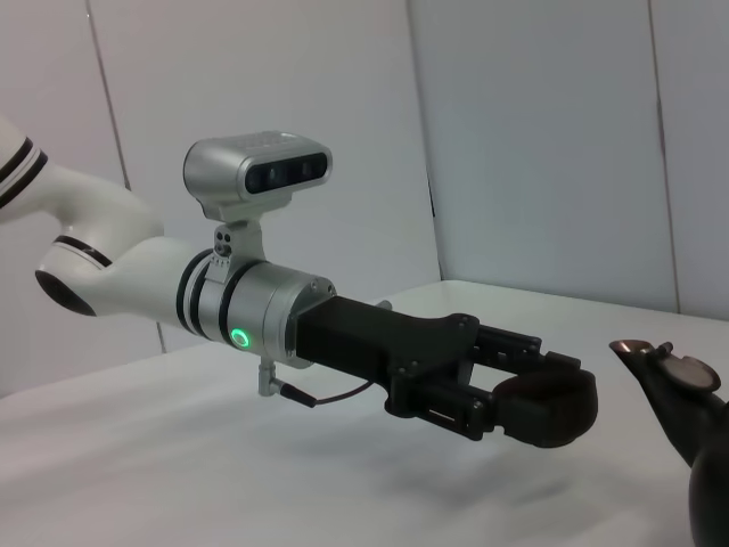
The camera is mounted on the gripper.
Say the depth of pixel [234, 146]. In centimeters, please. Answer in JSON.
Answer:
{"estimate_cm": 37.4}
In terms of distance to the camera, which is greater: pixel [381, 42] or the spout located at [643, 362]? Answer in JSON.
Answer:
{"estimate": "pixel [381, 42]"}
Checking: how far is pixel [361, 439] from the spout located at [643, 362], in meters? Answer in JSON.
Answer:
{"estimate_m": 0.240}
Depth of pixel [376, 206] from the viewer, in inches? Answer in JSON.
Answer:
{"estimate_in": 36.8}
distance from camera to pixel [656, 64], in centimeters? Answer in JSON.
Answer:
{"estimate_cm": 63.2}
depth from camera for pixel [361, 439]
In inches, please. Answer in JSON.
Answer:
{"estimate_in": 19.2}
